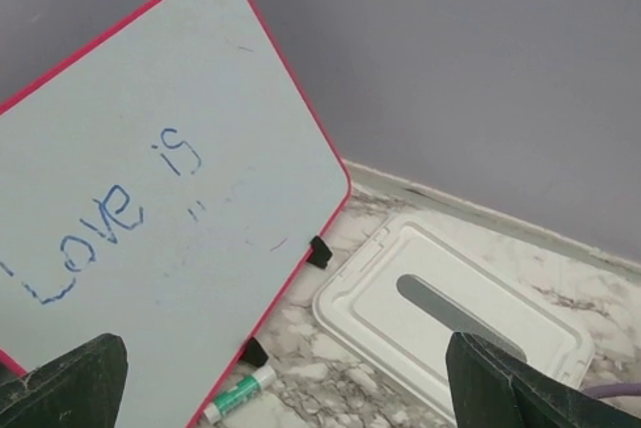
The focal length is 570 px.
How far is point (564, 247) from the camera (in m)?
0.769
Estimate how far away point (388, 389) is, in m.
0.598
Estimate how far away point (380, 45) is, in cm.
65.3
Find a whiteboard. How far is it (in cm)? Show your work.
Pixel: (117, 212)
Opposite edges: (32, 83), (230, 367)
Apparent size = sqrt((230 - 32)^2 + (367 - 83)^2) = 346 px
Real size ≈ 29.8 cm
Depth = focal length * real size / apparent size = 570 * 29.8 / 346 = 49.1 cm
